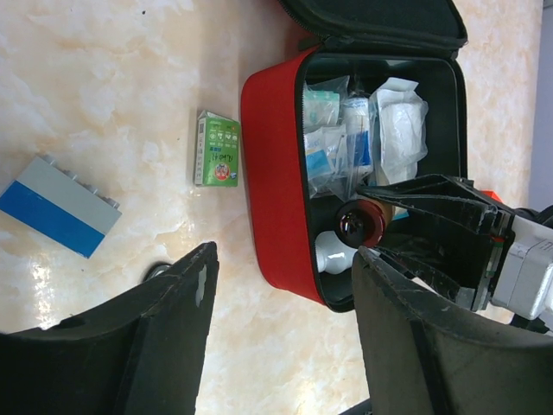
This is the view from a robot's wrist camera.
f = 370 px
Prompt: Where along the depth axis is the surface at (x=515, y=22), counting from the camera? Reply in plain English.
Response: It's roughly 68.4 centimetres from the lens.

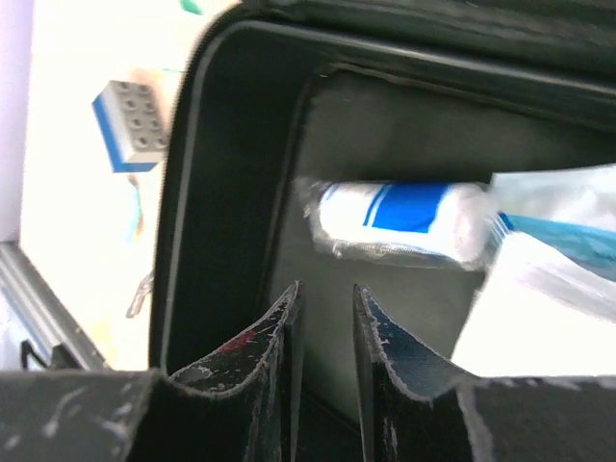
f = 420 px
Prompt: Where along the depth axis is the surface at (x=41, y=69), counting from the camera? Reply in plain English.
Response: It's roughly 48.0 centimetres from the lens.

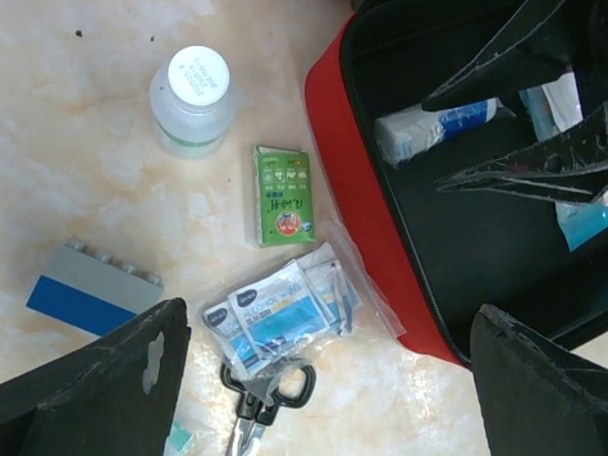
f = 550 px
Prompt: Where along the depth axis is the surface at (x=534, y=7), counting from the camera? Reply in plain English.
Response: It's roughly 23.7 centimetres from the lens.

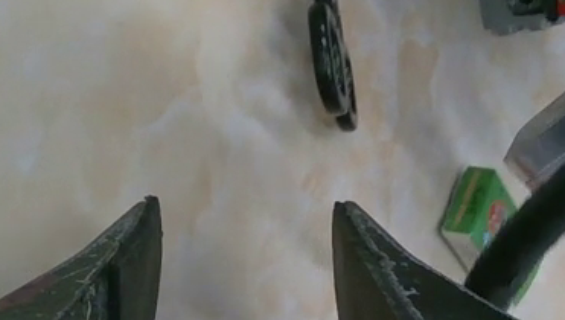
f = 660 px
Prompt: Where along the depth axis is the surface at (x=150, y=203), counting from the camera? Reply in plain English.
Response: It's roughly 15.1 centimetres from the lens.

